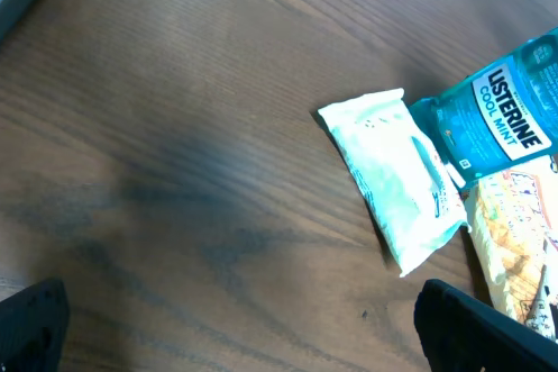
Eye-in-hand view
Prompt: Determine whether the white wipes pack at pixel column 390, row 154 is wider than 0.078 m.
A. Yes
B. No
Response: B

